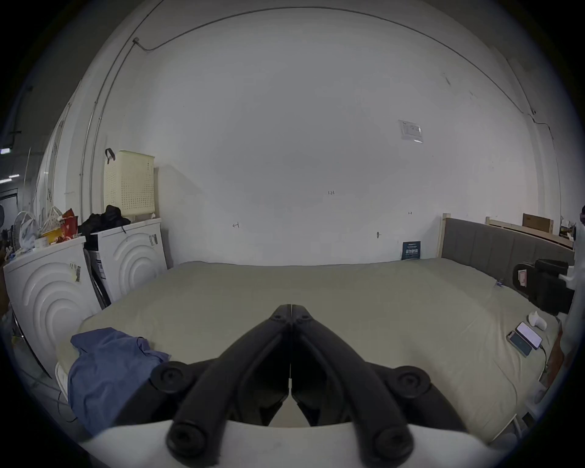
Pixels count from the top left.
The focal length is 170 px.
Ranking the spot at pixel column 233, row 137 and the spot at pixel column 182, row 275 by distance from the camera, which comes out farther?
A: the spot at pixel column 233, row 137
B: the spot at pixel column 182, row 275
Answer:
A
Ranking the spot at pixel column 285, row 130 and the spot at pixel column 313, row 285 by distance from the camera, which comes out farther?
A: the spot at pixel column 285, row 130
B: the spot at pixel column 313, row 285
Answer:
A
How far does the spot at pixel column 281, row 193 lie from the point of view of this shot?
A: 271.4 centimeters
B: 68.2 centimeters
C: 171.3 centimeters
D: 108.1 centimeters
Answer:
D
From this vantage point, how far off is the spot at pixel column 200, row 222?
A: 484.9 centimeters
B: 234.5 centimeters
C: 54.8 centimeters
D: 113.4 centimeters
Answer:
D
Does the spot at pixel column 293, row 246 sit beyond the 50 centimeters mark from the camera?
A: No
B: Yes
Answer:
B
